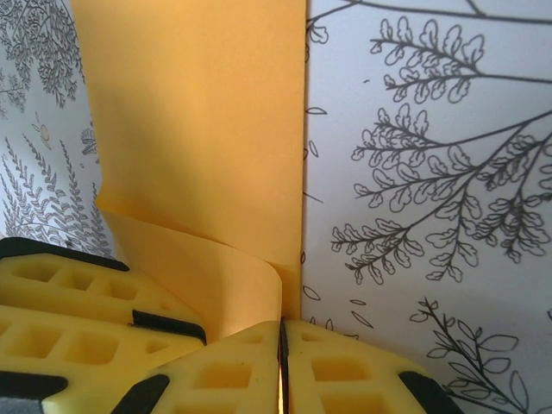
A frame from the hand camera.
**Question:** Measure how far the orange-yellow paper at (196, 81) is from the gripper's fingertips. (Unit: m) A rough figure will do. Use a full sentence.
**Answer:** The orange-yellow paper at (196, 81) is located 0.07 meters from the end effector's fingertips.

